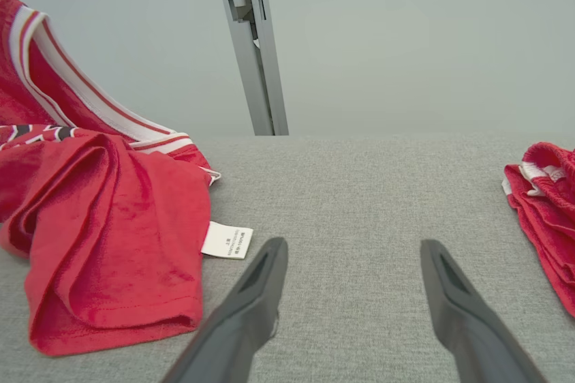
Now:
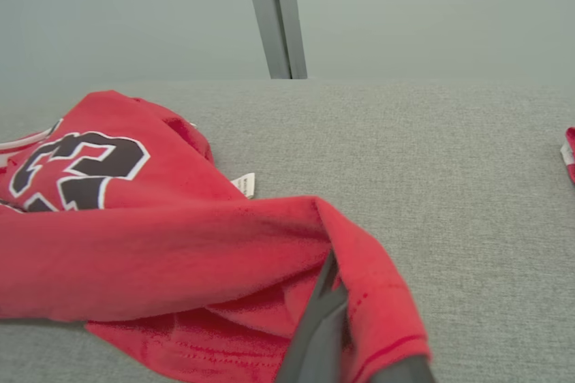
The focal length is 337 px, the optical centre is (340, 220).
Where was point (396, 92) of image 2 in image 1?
[365, 143]
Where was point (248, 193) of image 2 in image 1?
[237, 225]
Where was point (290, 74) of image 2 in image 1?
[273, 132]
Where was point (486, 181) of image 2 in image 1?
[440, 209]
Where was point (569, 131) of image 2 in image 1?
[506, 168]
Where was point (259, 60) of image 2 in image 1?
[245, 122]
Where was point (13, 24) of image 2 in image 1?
hidden
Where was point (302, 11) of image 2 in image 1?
[284, 80]
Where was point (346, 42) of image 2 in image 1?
[323, 105]
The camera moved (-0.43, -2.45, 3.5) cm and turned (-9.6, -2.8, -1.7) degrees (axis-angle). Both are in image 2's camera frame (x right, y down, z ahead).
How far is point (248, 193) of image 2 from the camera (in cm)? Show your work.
Same point in image 1: (237, 225)
Lens distortion: small
Corrected for the turn = (237, 225) rotated by (9.6, 2.8, 1.7) degrees = (254, 166)
Parallax in y = 166 − 193 = -27 px
Pixels from centre = 166 − 220 = -54 px
Depth = (focal length × move down − pixels from centre × move ahead) ÷ parallax = (337 × (-2.45) − (-54) × 3.5) ÷ (-27) = (-825.65 − (-189)) ÷ (-27) = -636.65 ÷ (-27) = 23.6 cm
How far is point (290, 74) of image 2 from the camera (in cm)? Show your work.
Same point in image 1: (273, 132)
Lens distortion: small
Corrected for the turn = (273, 132) rotated by (9.6, 2.8, 1.7) degrees = (290, 68)
Parallax in y = 68 − 74 = -6 px, too small to triangulate
Depth by eye ≈ 68.8 cm
